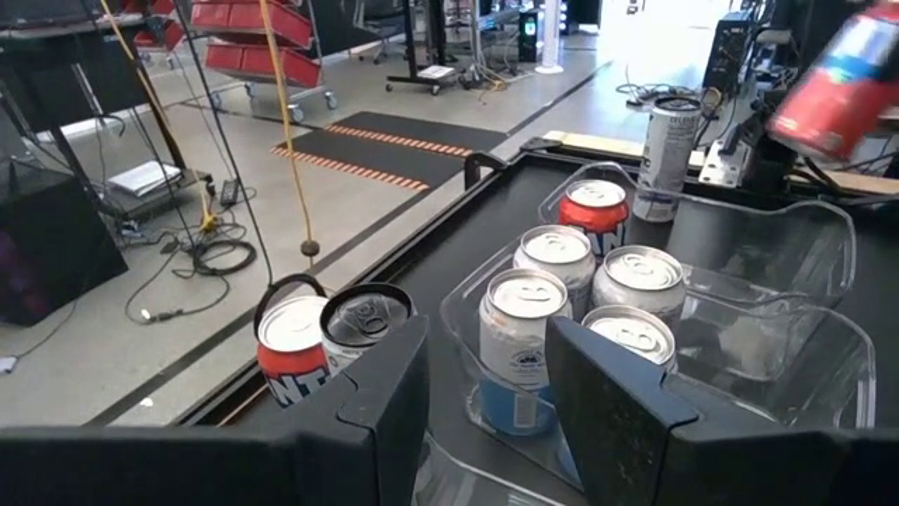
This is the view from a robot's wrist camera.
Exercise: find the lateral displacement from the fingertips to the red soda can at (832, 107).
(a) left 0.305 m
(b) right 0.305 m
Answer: (b) right 0.305 m
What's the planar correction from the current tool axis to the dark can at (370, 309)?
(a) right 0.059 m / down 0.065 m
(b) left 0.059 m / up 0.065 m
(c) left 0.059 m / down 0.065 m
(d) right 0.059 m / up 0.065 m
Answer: (c) left 0.059 m / down 0.065 m
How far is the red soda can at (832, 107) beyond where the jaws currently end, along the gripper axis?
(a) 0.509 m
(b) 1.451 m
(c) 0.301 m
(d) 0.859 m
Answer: (c) 0.301 m
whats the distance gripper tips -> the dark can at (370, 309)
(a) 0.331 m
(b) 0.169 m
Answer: (b) 0.169 m
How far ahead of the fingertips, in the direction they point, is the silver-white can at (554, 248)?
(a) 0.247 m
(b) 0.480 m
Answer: (a) 0.247 m
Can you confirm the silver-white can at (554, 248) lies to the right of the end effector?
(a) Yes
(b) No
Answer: (a) Yes
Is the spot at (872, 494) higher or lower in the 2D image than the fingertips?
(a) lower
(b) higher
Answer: (a) lower
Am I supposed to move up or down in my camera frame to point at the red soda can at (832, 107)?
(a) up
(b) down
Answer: (a) up
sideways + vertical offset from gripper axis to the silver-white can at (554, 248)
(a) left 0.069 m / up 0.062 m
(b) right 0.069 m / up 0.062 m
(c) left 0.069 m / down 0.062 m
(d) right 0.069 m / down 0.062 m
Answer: (d) right 0.069 m / down 0.062 m
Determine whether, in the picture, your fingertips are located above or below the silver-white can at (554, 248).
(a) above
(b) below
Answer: (b) below
